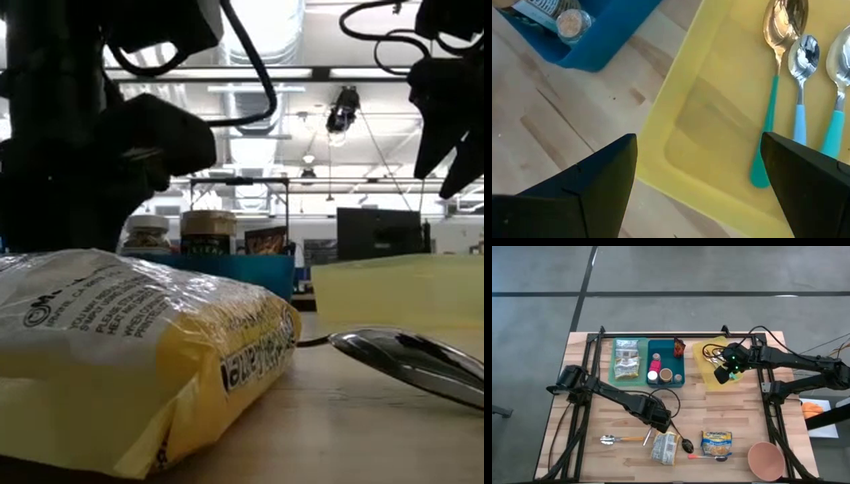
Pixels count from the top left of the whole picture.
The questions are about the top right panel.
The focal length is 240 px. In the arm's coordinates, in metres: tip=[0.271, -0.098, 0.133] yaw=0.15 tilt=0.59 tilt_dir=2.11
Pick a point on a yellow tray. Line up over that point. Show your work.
Yellow tray: at (705, 121)
Where the gripper would land: (727, 148)
Gap right in the image ≈ -0.023 m
Gap up in the image ≈ 0.028 m
Image right, in the arm's axes = (cos(yaw), sin(yaw)) = (cos(0.15), sin(0.15)) = (0.989, 0.149)
Image up, in the arm's axes = (-sin(yaw), cos(yaw)) = (-0.149, 0.989)
Move = gap right × image right + gap up × image up = -0.023 × (0.989, 0.149) + 0.028 × (-0.149, 0.989) = (-0.027, 0.024) m
Target = tip + move = (0.271, -0.098) + (-0.027, 0.024) = (0.244, -0.074) m
Length of the move = √((-0.027)² + 0.024²) = 0.036 m
Already lined up (within 0.02 m)? 0.036 ≥ 0.02, so no
